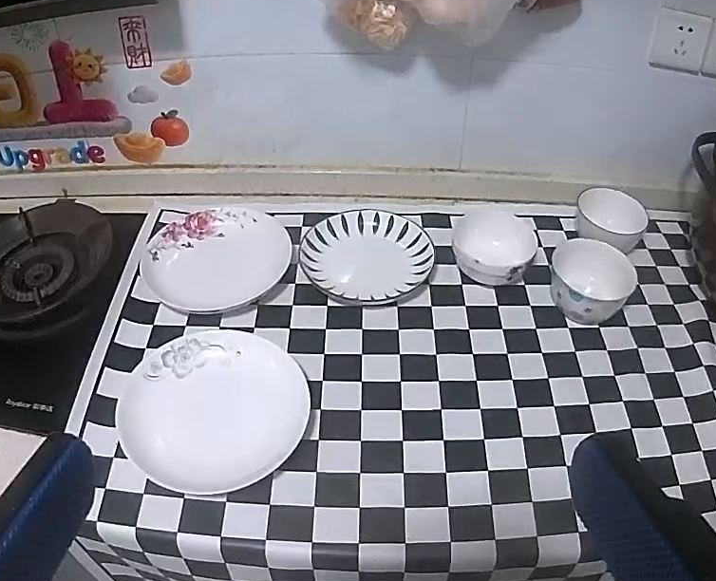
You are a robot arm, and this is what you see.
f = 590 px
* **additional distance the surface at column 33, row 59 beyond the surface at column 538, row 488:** 16.1 cm
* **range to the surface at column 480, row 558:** 45.3 cm
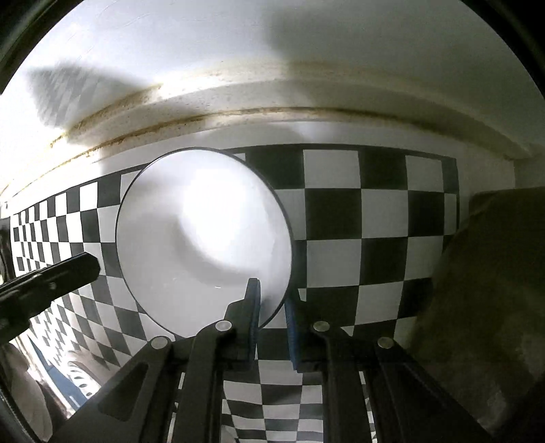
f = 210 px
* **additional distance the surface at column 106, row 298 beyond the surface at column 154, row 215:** 4.8 cm
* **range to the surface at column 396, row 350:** 5.4 cm
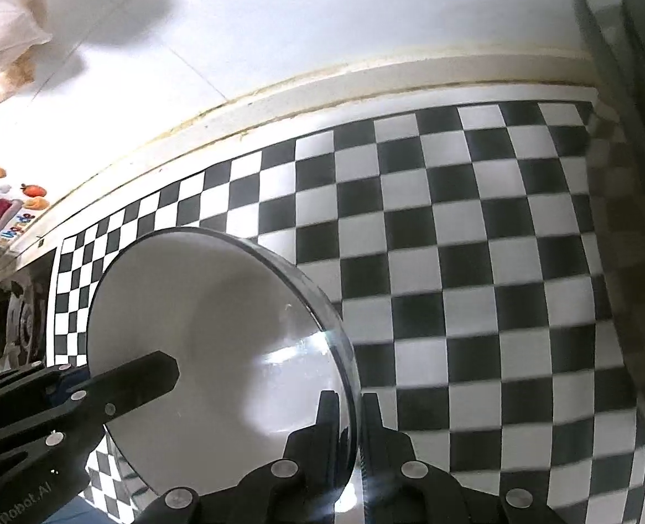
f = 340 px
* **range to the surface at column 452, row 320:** 22.3 cm
